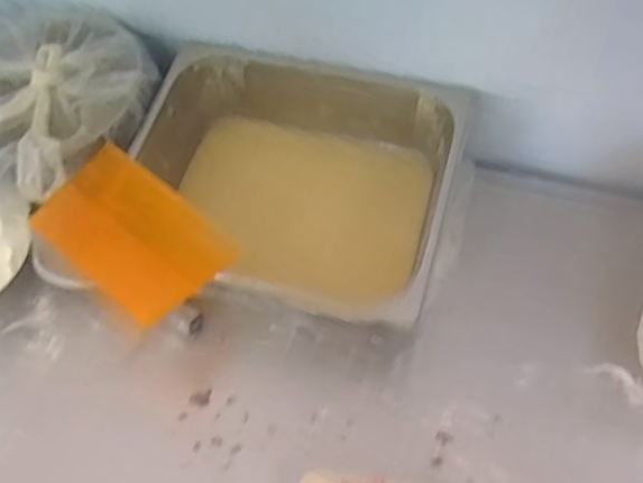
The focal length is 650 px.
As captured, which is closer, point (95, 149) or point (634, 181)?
point (95, 149)

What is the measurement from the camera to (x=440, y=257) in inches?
26.10

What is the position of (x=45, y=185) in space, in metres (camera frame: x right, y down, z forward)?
(-0.269, -0.054, 0.635)

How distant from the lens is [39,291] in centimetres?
70.5

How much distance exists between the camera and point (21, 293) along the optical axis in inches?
27.55

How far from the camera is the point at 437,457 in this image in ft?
1.978

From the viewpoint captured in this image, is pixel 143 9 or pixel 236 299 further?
pixel 143 9

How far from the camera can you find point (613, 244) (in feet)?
2.380

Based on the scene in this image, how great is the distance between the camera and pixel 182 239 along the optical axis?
680 millimetres

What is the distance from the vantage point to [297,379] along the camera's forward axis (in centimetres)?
64.4

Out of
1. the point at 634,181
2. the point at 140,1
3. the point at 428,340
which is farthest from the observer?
the point at 140,1

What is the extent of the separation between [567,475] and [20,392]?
1.747 feet

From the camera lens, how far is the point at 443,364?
645 millimetres

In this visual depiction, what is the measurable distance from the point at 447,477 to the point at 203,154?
41.8cm

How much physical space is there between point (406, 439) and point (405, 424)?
0.048ft

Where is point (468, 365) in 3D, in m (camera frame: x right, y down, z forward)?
(0.145, 0.122, 0.642)

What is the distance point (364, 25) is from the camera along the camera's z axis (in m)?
1.016

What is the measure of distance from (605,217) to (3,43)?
2.234 ft

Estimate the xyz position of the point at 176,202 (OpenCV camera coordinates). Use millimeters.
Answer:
(-148, -40, 667)

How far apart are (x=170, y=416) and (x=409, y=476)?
23.4 centimetres

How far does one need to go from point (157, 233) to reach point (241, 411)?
0.199 metres

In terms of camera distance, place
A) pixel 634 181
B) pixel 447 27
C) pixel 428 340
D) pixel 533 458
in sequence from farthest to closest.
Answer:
pixel 447 27 → pixel 634 181 → pixel 428 340 → pixel 533 458
